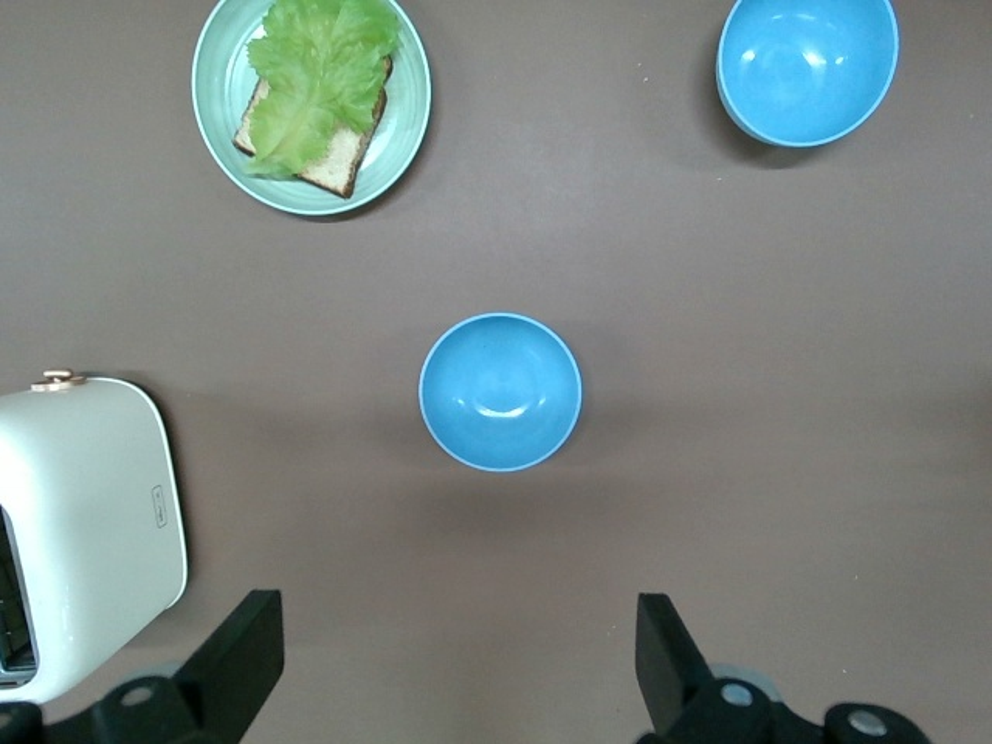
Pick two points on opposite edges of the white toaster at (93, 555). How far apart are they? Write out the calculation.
Real size ~ 24.2 cm
Edge pixels: (93, 378), (93, 670)
Size in the image = 670 - 378 = 292 px
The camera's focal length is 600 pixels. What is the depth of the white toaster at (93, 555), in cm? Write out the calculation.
Distance = focal length * real size / size in the image = 600 * 24.2 / 292 = 49.7 cm
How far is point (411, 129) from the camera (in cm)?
51.2
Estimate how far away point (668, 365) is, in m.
0.545
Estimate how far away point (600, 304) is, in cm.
53.9
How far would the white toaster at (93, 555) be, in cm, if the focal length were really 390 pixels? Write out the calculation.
Distance = focal length * real size / size in the image = 390 * 24.2 / 292 = 32.3 cm
